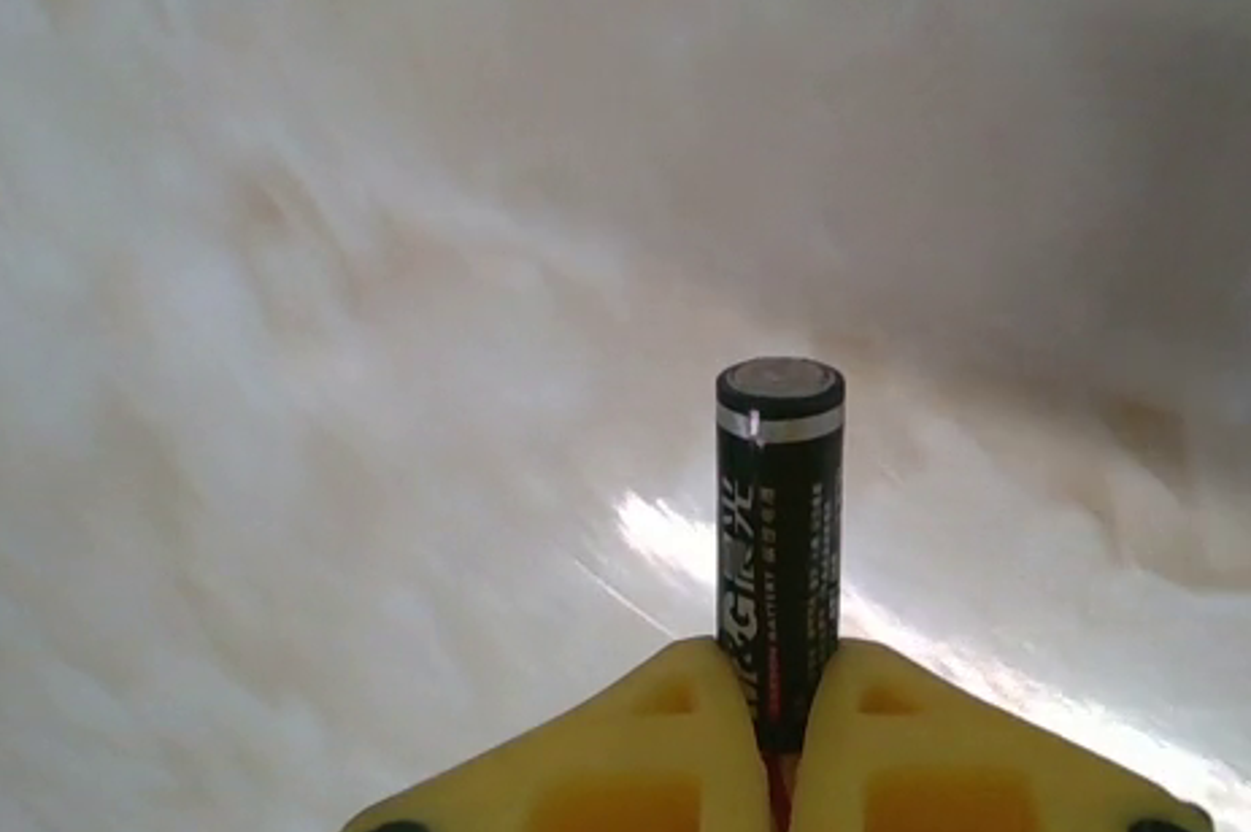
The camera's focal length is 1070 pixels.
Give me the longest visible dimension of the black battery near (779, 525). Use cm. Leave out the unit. 3
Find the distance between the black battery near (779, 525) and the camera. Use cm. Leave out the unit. 8
